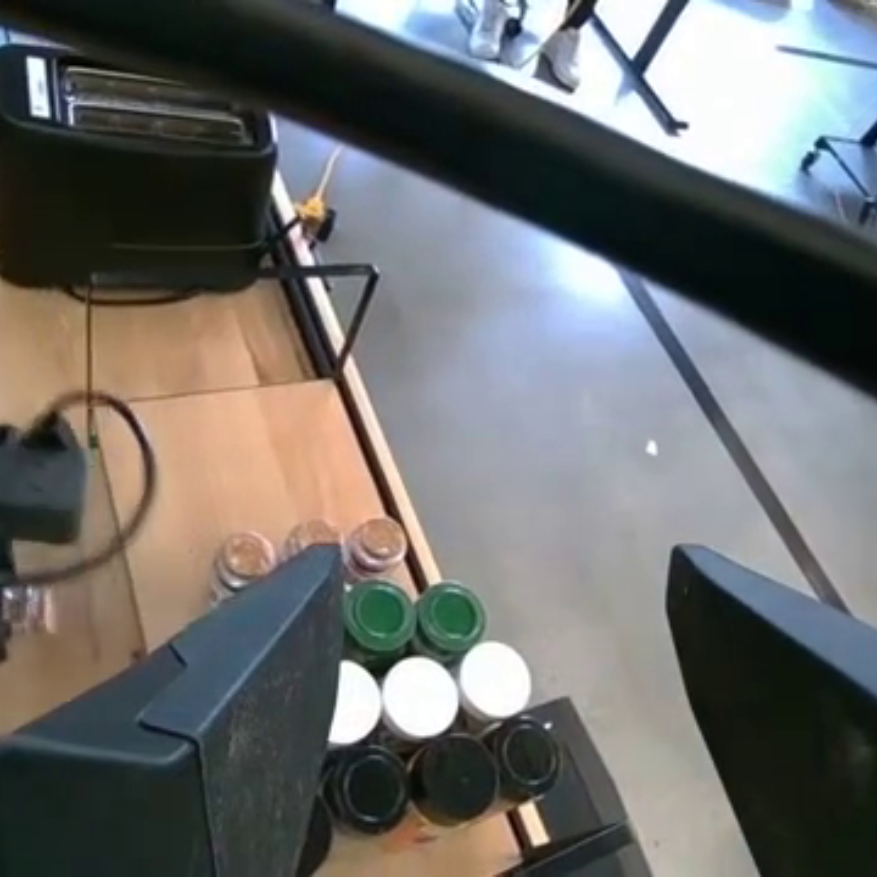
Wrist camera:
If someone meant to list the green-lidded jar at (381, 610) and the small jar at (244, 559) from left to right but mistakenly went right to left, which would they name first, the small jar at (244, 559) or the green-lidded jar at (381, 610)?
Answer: the green-lidded jar
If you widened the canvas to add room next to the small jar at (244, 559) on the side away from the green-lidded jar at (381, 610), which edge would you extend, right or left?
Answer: left
